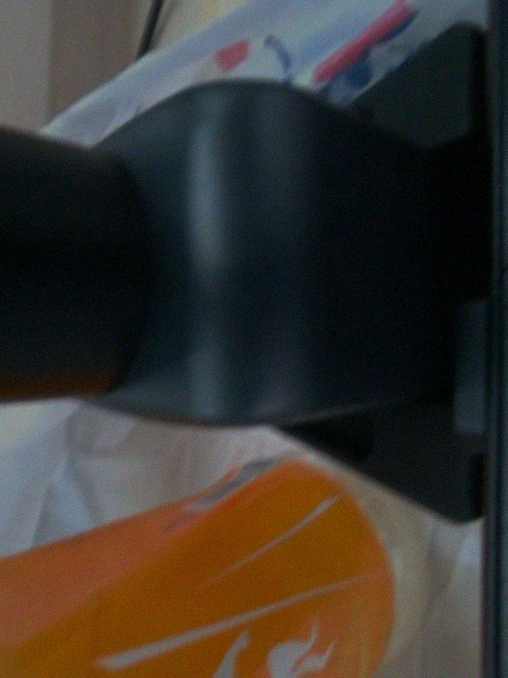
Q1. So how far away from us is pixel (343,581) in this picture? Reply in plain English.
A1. Pixel (343,581) sits about 11.7 cm away.

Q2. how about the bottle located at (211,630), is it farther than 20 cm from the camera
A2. no

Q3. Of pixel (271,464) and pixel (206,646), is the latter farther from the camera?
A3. no

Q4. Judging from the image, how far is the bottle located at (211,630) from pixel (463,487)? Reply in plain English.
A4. ~6.0 cm

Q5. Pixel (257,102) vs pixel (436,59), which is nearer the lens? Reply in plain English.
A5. Pixel (257,102) is nearer the lens.

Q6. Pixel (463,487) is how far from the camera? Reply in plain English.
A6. 6.7 cm from the camera.

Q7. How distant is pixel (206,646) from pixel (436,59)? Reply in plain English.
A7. Close to 11.1 cm.

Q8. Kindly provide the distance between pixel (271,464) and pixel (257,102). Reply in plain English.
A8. 12.6 cm

